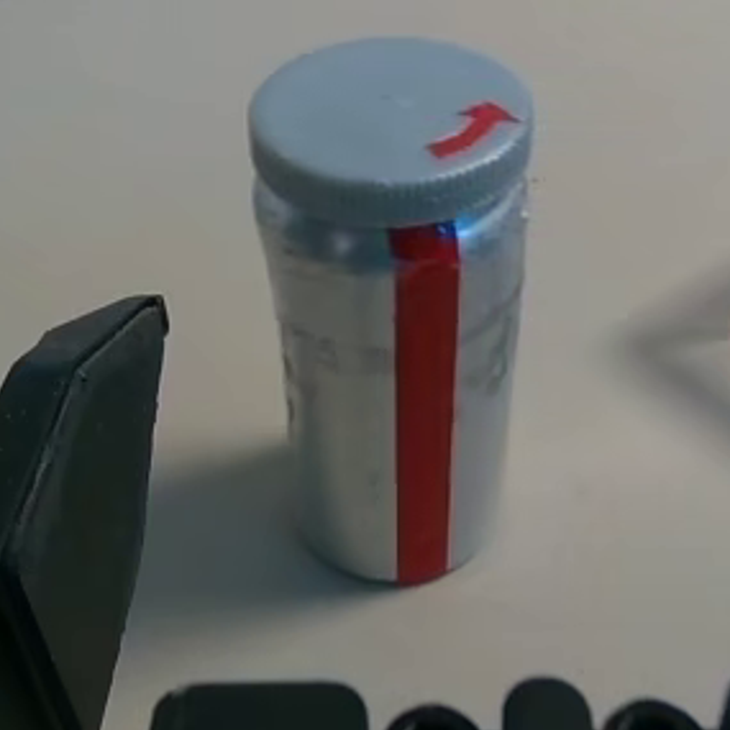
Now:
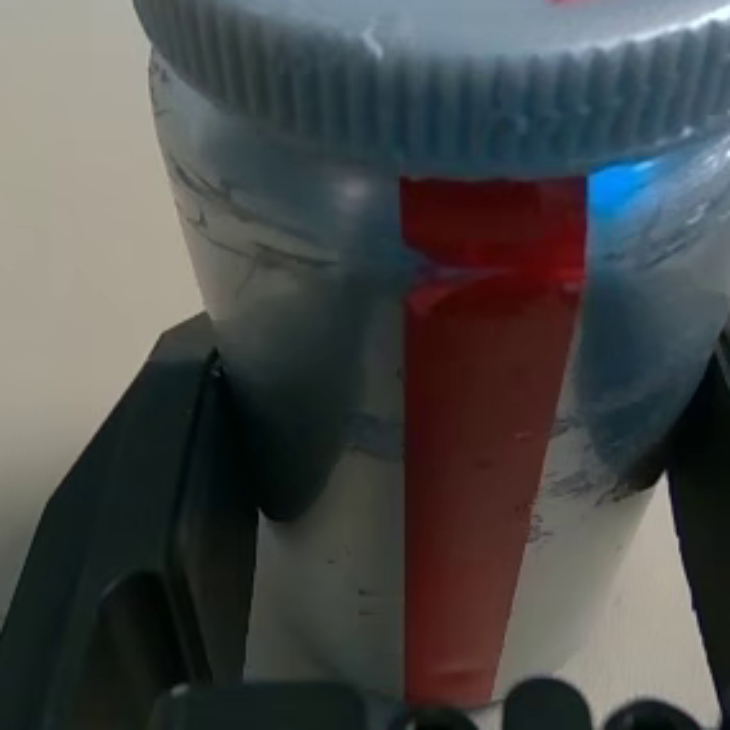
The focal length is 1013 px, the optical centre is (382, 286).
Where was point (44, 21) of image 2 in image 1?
[125, 186]
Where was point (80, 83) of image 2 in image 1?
[161, 232]
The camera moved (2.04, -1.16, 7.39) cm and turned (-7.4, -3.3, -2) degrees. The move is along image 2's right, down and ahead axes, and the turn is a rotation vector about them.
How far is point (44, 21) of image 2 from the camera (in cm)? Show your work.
In image 1: (125, 186)
Lens distortion: small
With the camera's turn undone = (125, 186) rotated by (7.4, 3.3, 2) degrees = (187, 46)
Parallax in x = 187 - 44 = 143 px
Pixels from centre = 187 - 382 = -195 px
Depth = (focal length · move right - pixels from centre · move ahead) / parallax = (1013 · 2.04 - (-195) · 7.39) / 143 = (2066.52 - (-1441.05)) / 143 = 3507.57 / 143 = 24.5 cm
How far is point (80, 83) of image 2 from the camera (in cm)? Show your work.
In image 1: (161, 232)
Lens distortion: small
With the camera's turn undone = (161, 232) rotated by (7.4, 3.3, 2) degrees = (223, 94)
Parallax in x = 223 - 80 = 143 px
Pixels from centre = 223 - 382 = -159 px
Depth = (focal length · move right - pixels from centre · move ahead) / parallax = (1013 · 2.04 - (-159) · 7.39) / 143 = (2066.52 - (-1175.01)) / 143 = 3241.53 / 143 = 22.7 cm
